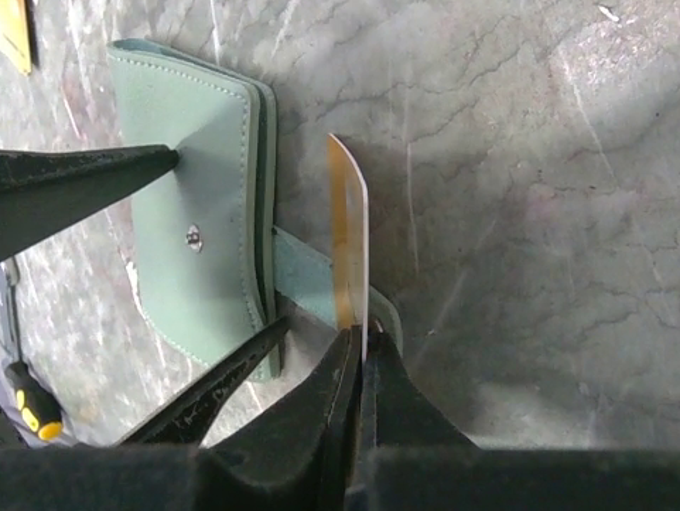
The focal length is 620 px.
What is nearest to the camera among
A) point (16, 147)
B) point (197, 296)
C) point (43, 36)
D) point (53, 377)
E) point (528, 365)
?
point (528, 365)

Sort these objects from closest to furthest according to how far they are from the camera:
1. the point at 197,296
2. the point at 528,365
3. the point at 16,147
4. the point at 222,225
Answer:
the point at 528,365, the point at 222,225, the point at 197,296, the point at 16,147

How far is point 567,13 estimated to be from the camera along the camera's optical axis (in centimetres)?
10.2

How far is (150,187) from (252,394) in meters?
0.086

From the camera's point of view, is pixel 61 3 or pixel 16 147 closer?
pixel 61 3

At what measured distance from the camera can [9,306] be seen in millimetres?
513

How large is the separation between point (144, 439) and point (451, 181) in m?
0.091

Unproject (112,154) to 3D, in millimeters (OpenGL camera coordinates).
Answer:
(-62, 27, -174)

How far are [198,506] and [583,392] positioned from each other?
107 millimetres

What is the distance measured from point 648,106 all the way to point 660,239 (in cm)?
2.3

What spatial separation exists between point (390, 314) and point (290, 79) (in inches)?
2.63

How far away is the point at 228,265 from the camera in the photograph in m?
0.193

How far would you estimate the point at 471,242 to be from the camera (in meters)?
0.133

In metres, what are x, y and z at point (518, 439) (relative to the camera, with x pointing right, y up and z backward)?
(0.042, -0.044, -0.141)

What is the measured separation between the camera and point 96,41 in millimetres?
242

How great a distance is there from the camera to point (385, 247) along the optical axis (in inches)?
6.11

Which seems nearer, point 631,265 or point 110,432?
point 631,265

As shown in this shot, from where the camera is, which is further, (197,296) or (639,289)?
(197,296)

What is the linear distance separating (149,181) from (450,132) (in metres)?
0.105

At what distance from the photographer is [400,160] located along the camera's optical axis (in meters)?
0.142

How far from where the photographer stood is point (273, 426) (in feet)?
0.284

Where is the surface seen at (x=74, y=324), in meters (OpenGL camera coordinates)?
(-0.166, -0.044, -0.400)

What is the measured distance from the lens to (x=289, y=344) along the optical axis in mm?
207
